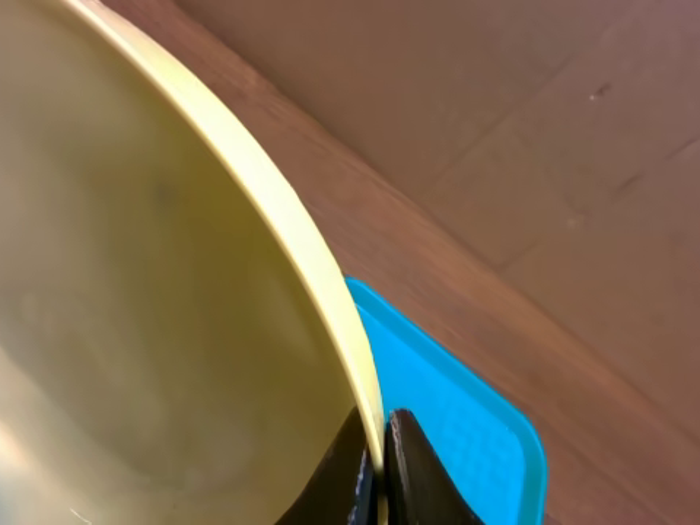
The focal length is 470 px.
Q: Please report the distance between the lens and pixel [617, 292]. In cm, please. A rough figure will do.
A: 56 cm.
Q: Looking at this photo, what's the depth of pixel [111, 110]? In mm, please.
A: 98 mm.
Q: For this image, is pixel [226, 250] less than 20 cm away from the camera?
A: Yes.
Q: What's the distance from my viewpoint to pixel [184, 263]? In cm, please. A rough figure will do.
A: 11 cm.
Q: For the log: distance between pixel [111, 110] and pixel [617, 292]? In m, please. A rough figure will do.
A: 0.60 m.
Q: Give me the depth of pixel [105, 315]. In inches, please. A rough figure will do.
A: 5 in.
